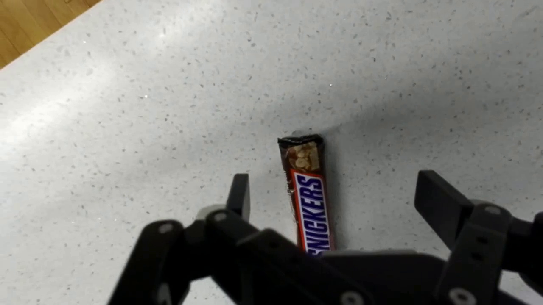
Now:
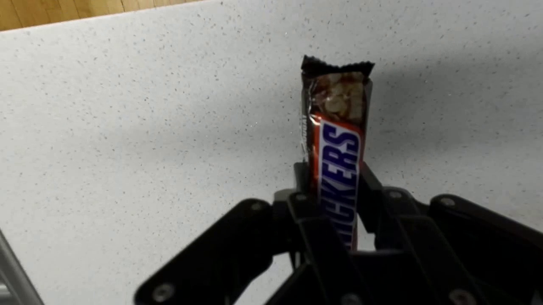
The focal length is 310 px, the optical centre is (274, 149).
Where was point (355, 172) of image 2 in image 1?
on the gripper
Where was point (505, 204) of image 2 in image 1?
out of view
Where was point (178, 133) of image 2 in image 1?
[227, 148]
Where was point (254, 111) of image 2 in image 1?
[322, 68]
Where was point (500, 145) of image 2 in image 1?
out of view
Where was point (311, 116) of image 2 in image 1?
moved
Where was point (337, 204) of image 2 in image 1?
moved
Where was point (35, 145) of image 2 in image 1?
[43, 251]
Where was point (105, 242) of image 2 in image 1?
out of view
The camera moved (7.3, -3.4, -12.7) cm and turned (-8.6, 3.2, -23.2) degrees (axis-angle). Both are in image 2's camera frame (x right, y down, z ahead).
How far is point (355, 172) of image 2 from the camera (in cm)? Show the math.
In image 1: it moves with the camera, so can't triangulate
Estimated depth ≈ 14.2 cm
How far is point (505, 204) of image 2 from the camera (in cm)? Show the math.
In image 1: out of view, so can't triangulate
Estimated depth ≈ 38.0 cm
